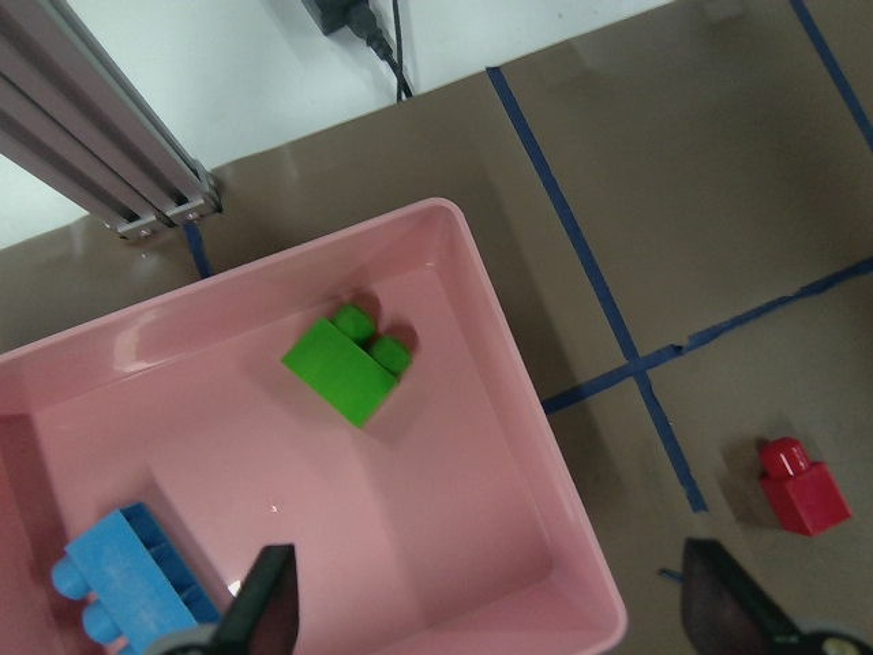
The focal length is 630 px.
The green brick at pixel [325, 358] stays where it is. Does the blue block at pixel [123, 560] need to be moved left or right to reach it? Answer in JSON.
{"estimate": "right"}
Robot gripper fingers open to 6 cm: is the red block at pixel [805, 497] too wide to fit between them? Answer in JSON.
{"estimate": false}
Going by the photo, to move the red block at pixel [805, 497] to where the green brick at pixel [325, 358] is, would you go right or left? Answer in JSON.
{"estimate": "left"}
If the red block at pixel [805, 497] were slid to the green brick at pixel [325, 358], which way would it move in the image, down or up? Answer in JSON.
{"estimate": "up"}
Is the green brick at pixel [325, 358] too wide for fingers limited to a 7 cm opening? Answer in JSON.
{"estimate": false}
